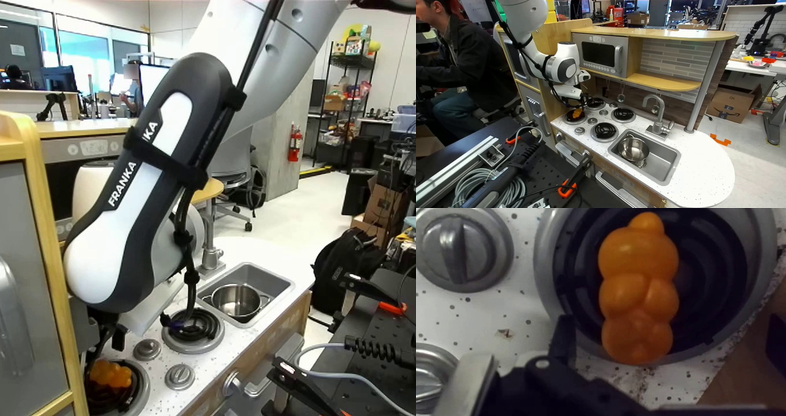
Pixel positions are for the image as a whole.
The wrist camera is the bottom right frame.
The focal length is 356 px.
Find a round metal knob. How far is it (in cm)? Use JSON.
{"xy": [459, 245], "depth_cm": 18.2}
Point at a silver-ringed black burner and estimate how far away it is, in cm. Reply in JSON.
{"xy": [715, 261], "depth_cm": 19.3}
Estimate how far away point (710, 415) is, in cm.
9.3
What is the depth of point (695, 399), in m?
0.256
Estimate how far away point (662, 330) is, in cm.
17.8
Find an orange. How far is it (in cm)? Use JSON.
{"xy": [639, 291], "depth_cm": 16.7}
